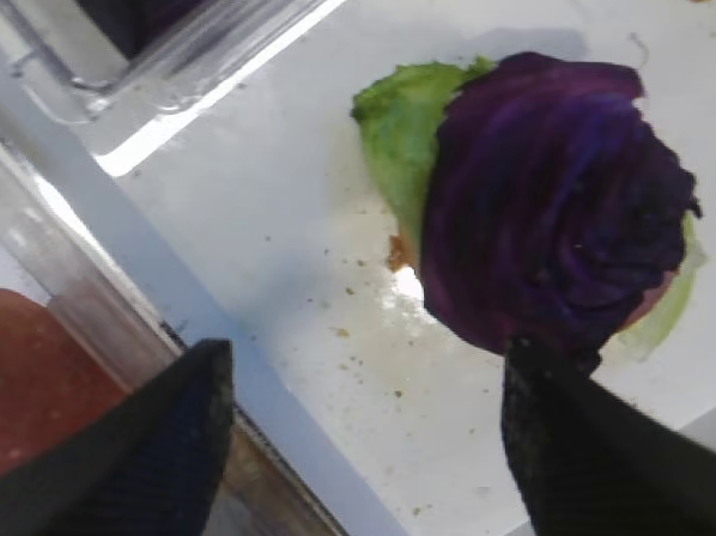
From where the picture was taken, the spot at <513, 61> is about 17.5 cm away.
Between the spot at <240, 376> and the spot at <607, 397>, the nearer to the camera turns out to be the spot at <607, 397>.
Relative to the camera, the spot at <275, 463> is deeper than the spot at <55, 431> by 5.7 cm.
